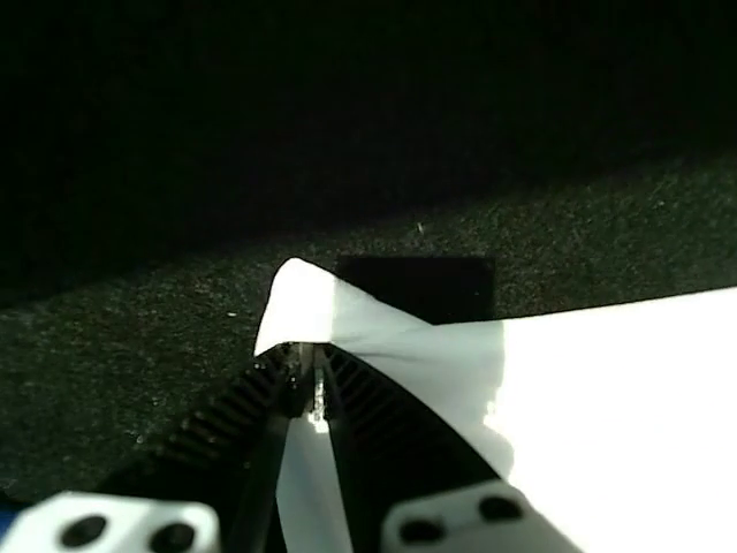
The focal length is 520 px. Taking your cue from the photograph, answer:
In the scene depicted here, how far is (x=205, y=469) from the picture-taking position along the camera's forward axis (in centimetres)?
8.5

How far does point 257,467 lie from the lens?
0.09 meters

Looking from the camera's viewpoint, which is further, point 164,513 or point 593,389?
point 593,389

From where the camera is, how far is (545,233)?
0.13 m

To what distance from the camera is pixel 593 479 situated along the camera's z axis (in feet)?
0.49

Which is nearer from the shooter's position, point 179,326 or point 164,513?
point 164,513

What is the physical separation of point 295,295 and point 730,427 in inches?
4.78

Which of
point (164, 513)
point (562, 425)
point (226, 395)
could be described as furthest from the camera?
point (562, 425)

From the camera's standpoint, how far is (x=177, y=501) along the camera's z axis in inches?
3.02

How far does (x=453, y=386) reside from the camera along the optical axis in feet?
0.45

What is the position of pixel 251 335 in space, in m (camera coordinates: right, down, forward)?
(-0.027, 0.017, 0.133)

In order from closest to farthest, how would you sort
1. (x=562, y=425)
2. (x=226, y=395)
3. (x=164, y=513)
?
(x=164, y=513), (x=226, y=395), (x=562, y=425)

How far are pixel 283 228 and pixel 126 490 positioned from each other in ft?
0.22

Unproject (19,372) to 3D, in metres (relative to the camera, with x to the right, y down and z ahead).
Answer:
(-0.088, 0.027, 0.137)

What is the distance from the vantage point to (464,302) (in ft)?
0.43

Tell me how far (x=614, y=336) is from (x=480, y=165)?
0.06 metres

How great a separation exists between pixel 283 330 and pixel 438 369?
0.04 metres

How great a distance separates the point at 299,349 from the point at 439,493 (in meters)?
0.06

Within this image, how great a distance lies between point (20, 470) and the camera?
0.14 m

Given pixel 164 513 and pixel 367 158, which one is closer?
pixel 164 513

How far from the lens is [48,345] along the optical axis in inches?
5.29

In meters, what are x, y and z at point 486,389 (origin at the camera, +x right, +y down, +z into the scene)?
(0.034, 0.032, 0.137)

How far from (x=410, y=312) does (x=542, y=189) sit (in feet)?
0.14
